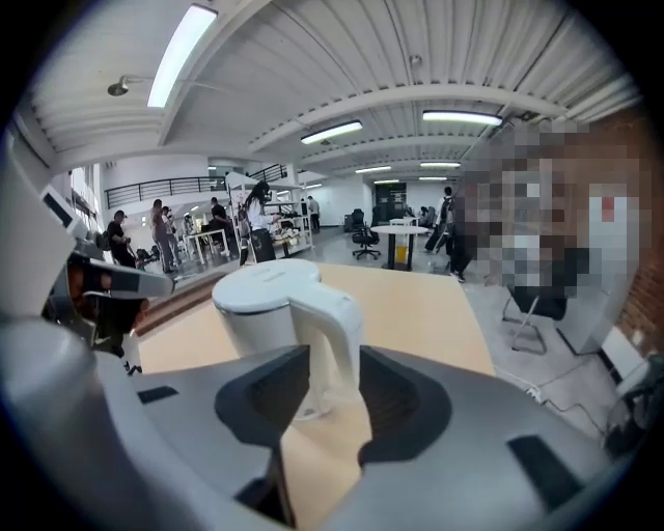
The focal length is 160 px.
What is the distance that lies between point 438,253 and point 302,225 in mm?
3764

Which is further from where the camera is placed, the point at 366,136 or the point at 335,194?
the point at 335,194

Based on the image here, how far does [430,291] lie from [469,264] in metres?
3.267

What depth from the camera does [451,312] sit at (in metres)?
0.454

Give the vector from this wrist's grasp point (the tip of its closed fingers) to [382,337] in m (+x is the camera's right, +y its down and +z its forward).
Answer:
(0.144, 0.143, 0.303)

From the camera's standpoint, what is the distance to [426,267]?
2709mm

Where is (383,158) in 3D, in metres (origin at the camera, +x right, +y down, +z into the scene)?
(1.625, -3.585, 4.369)

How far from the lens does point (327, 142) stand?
2674 mm

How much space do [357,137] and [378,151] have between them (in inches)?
44.34

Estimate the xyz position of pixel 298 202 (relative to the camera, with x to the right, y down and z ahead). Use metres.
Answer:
(-0.983, -1.831, 4.144)

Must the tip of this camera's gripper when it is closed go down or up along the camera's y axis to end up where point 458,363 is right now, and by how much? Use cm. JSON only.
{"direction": "down", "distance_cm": 17.3}

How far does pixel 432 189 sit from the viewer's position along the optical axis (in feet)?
15.130

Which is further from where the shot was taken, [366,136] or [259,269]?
[366,136]

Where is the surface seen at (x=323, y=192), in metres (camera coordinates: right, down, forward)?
(-0.402, -2.979, 5.798)

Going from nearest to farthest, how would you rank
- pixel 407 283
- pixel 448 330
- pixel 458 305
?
pixel 448 330
pixel 458 305
pixel 407 283

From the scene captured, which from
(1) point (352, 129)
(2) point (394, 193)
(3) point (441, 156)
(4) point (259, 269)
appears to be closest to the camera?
(4) point (259, 269)

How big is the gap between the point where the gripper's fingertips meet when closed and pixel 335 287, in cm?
62.1

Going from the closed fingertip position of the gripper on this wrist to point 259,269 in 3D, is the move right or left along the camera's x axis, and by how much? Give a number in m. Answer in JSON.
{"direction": "left", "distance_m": 0.092}

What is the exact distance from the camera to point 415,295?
591 millimetres

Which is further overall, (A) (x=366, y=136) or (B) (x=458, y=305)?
(A) (x=366, y=136)

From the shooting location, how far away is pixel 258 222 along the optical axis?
1.916 metres

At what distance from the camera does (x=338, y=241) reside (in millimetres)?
5327

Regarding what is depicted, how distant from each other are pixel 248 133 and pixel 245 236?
228.0 centimetres

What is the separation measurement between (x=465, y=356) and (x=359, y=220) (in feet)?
18.895

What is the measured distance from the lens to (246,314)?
0.412ft

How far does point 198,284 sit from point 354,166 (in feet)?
18.632

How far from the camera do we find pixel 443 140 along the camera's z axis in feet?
8.426
